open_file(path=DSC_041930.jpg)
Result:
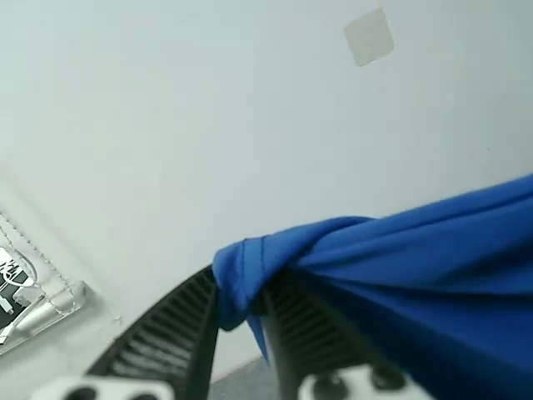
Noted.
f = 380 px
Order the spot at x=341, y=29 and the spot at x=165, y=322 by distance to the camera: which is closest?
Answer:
The spot at x=165, y=322 sits closer.
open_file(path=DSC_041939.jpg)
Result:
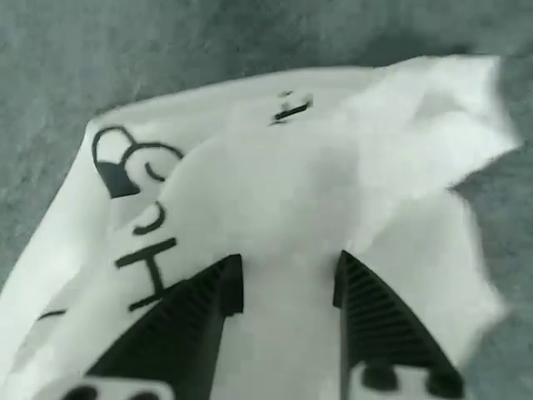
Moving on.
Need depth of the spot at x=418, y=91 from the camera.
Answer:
I'd estimate 14.9 cm.
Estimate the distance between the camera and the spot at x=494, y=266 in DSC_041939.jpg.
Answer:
About 17.1 cm from the camera.
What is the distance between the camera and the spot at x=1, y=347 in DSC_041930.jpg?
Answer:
56.3 cm from the camera.
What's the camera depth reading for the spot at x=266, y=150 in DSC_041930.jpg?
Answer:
Somewhere near 54.8 cm.
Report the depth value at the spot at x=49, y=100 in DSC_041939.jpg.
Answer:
The spot at x=49, y=100 in DSC_041939.jpg sits about 19.3 cm away.
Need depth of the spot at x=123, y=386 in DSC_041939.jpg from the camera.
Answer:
Looks like 7.2 cm.
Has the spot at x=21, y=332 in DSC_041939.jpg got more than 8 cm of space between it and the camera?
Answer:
yes
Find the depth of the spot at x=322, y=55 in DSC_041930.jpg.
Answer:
Maybe 52.2 cm.
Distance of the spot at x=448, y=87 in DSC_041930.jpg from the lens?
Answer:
Around 54.2 cm.
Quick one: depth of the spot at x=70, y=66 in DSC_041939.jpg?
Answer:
19.0 cm.
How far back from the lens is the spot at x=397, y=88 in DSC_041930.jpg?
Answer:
Estimated at 53.8 cm.
